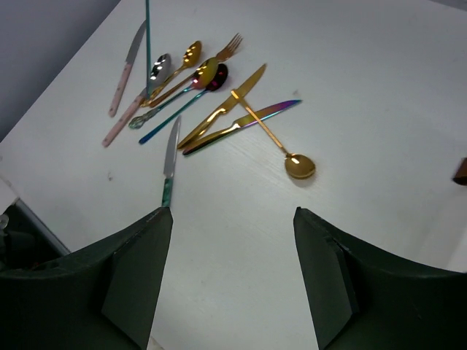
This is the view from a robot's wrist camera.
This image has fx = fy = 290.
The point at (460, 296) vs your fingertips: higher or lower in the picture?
lower

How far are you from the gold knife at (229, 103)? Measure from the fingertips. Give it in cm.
37.8 centimetres

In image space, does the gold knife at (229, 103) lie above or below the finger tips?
above

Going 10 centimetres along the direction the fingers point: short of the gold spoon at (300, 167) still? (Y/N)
Y

